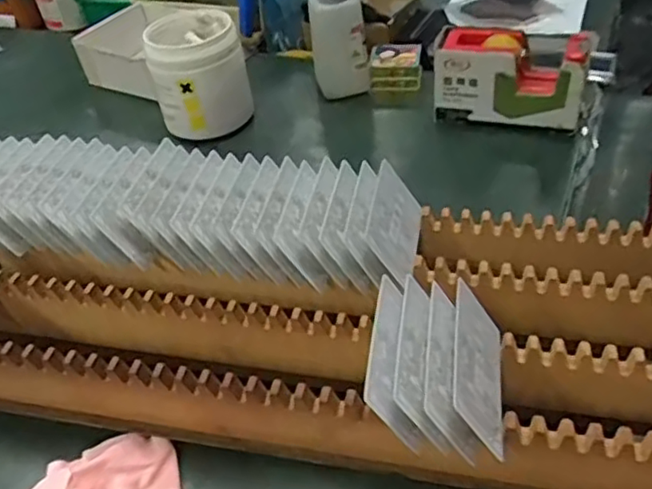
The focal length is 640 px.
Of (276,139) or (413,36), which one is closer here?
(276,139)

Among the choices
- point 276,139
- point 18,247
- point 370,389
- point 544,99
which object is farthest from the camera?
point 276,139

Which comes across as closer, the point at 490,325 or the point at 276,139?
the point at 490,325

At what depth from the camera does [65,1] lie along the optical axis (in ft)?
3.089

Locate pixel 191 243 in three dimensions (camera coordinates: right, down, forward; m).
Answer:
(-0.087, -0.001, 0.413)

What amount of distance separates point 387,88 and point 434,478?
1.453 ft

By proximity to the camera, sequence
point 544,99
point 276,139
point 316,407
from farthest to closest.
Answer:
point 276,139, point 544,99, point 316,407

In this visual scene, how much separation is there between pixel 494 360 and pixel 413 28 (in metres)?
0.510

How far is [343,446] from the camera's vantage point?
37.0 cm

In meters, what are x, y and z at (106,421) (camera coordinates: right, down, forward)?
(-0.139, 0.112, 0.402)

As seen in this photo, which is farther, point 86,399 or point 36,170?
point 36,170

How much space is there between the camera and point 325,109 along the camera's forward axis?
2.258 feet

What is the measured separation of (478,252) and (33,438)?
329 mm

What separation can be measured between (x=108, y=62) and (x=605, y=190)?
54.8 cm

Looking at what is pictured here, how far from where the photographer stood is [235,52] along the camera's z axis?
622 millimetres

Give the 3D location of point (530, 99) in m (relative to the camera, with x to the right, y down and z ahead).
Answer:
(0.187, -0.132, 0.580)

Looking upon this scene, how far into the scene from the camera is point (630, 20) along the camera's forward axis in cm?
118.2

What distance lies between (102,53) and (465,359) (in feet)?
1.922

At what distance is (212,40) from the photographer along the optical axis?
614 millimetres

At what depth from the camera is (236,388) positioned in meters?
0.360

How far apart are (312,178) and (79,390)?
0.199 m

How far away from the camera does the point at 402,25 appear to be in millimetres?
765

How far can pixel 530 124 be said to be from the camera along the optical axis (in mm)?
594
